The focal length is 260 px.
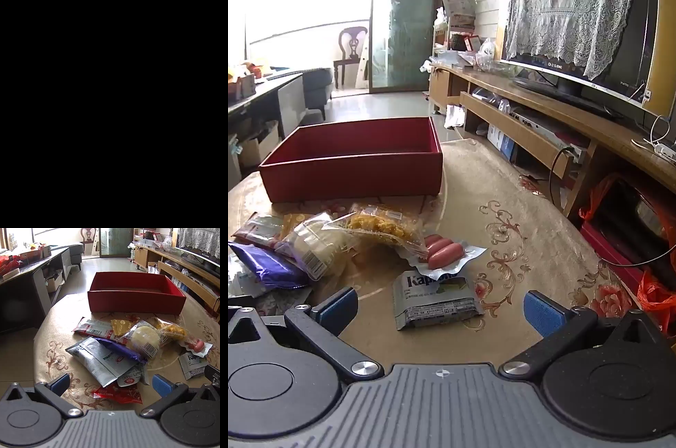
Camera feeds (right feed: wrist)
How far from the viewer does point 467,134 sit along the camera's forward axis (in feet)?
3.458

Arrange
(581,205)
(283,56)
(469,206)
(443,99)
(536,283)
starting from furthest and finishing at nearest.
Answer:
(283,56) → (443,99) → (581,205) → (469,206) → (536,283)

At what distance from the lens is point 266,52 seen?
2.238 metres

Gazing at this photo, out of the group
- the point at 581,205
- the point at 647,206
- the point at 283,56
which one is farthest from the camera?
the point at 283,56

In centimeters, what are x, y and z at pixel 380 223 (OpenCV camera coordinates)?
(-7.1, -0.1, 24.8)

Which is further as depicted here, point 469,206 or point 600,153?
point 600,153

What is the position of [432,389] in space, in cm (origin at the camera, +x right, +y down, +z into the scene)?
(-0.4, 3.6, 4.8)

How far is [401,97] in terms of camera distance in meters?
2.198

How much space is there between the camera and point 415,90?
2574mm

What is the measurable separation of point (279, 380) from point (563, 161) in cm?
55.8

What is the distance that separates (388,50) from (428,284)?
2.893m

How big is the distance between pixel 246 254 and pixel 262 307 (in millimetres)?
53

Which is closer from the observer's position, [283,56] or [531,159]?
[531,159]

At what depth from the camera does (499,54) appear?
1.001m

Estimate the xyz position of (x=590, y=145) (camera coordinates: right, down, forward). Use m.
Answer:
(0.295, -0.168, 0.470)

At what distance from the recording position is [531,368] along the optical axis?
0.055 metres

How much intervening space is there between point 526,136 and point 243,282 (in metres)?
0.645

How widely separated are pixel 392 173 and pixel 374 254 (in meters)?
0.120

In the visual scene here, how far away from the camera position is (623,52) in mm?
460

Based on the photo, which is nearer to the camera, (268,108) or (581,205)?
(581,205)

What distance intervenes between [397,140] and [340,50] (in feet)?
11.499

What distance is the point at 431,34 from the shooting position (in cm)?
232.8

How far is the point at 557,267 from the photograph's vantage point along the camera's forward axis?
290 mm
